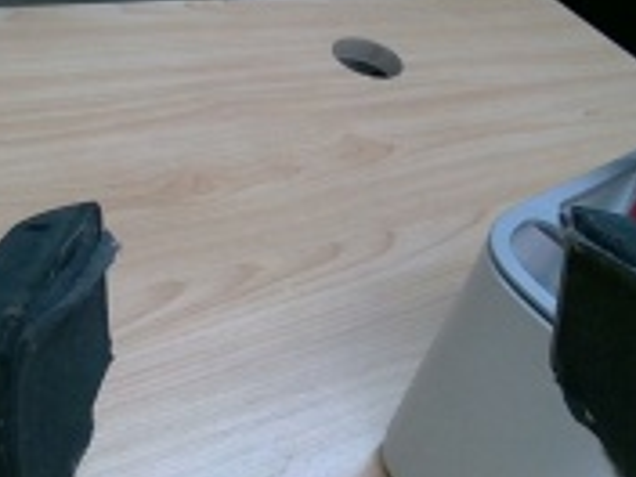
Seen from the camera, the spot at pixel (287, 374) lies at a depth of 32 cm.
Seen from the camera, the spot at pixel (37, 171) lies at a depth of 36 cm.
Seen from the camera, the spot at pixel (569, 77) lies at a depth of 59 cm.
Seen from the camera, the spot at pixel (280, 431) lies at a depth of 30 cm.
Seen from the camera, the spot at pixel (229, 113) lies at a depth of 44 cm.
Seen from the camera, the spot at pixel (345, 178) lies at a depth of 42 cm.
